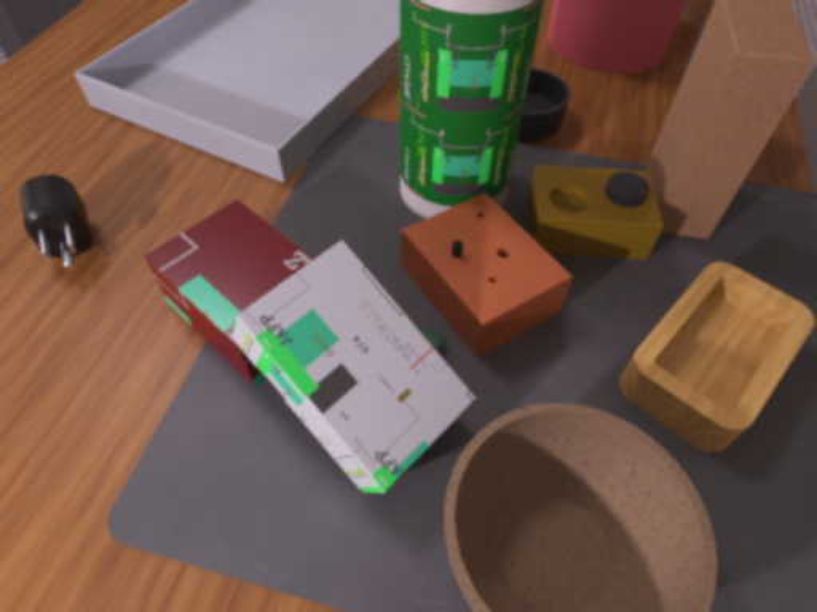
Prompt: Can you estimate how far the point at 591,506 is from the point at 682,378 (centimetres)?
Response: 8.2

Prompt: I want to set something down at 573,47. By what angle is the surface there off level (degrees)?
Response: 89

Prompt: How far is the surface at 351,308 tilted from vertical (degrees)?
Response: 63

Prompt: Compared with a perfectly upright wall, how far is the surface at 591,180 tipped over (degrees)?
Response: 90

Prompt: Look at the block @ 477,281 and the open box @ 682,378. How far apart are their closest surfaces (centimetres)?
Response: 4.4

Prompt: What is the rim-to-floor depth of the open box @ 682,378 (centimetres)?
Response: 1.5

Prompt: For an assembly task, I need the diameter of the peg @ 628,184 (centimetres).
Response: 2.2

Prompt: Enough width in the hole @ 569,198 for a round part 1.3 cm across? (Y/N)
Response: Y.

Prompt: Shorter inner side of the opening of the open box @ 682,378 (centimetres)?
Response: 3.7

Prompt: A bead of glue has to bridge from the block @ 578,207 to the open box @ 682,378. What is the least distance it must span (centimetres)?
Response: 3.0

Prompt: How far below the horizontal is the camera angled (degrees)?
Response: 53

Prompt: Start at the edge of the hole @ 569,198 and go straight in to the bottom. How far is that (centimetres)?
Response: 0.5

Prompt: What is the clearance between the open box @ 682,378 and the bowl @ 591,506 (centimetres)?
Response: 4.2

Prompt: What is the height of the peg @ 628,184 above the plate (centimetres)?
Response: 0.7

